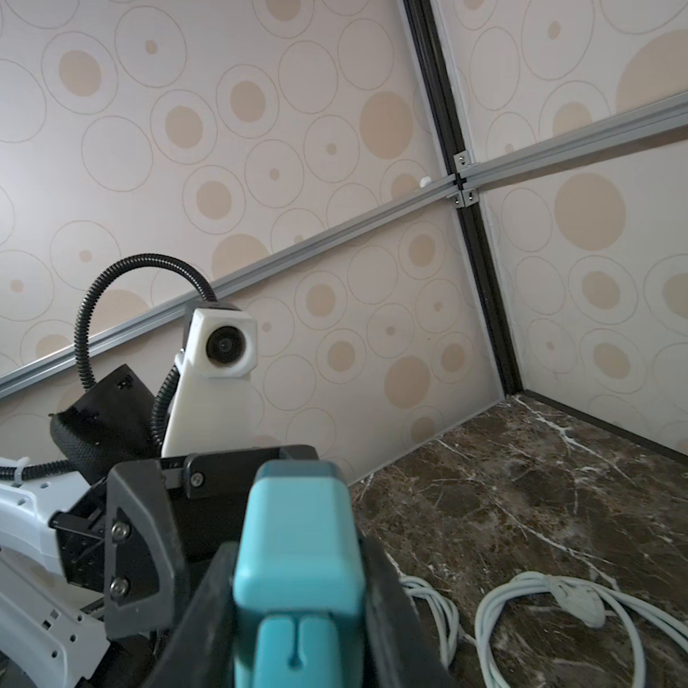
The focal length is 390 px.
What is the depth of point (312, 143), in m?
0.673
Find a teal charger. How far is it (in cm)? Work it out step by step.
Location: (298, 583)
Edges: (234, 574), (364, 574)
Span in pixels = 364 - 234 = 130 px
Actual span: about 2.5 cm
Depth = focal length * actual span / span in pixels = 390 * 2.5 / 130 = 7.5 cm
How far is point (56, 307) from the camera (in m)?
0.628
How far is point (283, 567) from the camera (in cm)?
7.4
